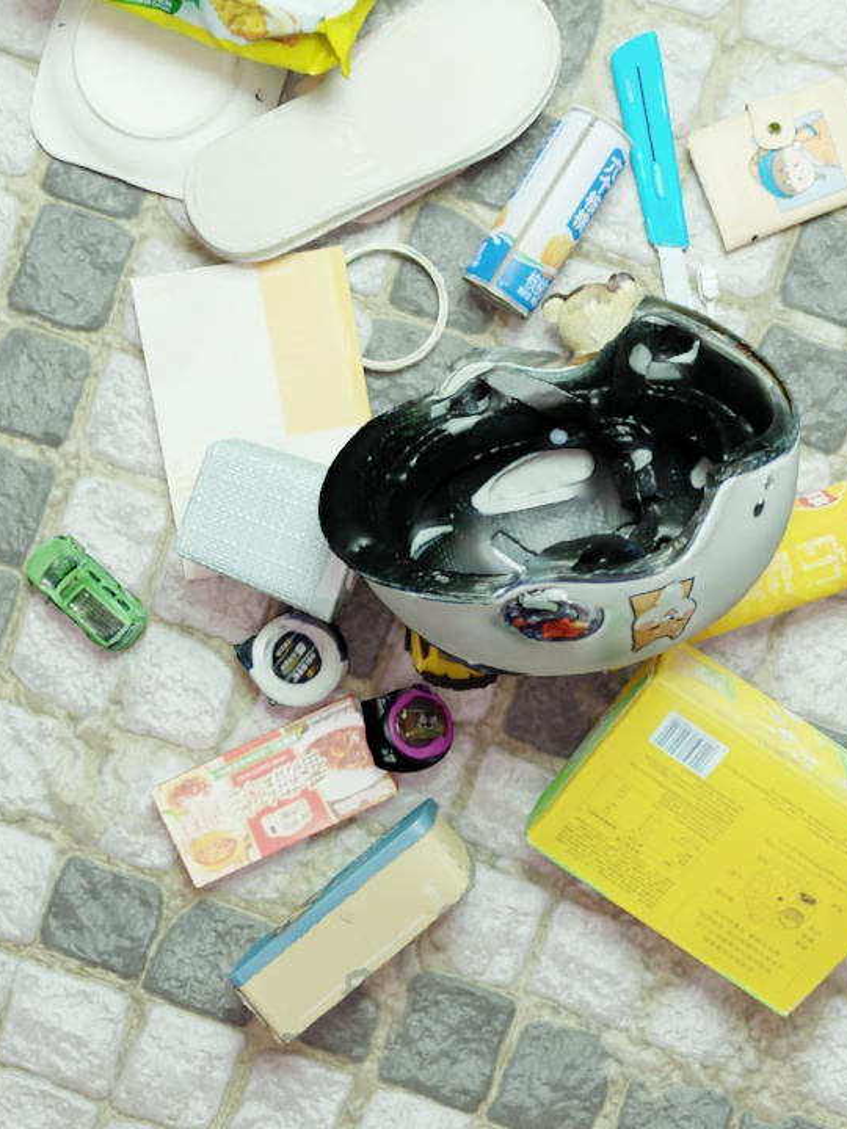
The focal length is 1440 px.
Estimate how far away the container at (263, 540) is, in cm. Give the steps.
Edges: (179, 522), (350, 583)
Real span ≈ 11.8 cm
Span in the image = √((350 − 179)² + (583 − 522)²) = 182 px
Distance = focal length × real span ÷ span in the image = 1440 × 11.8 ÷ 182 = 93.4 cm
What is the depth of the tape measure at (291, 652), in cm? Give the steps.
Edges: (258, 689), (337, 629)
Real span ≈ 6.7 cm
Span in the image = √((337 − 258)² + (689 − 629)²) = 99 px
Distance = focal length × real span ÷ span in the image = 1440 × 6.7 ÷ 99 = 97.5 cm
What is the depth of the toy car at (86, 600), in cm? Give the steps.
Edges: (35, 549), (136, 641)
Real span ≈ 9.2 cm
Span in the image = √((136 − 35)² + (641 − 549)²) = 137 px
Distance = focal length × real span ÷ span in the image = 1440 × 9.2 ÷ 137 = 96.7 cm
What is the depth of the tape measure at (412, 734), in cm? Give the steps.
Edges: (364, 728), (453, 728)
Real span ≈ 5.9 cm
Span in the image = 453 − 364 = 89 px
Distance = focal length × real span ÷ span in the image = 1440 × 5.9 ÷ 89 = 95.5 cm
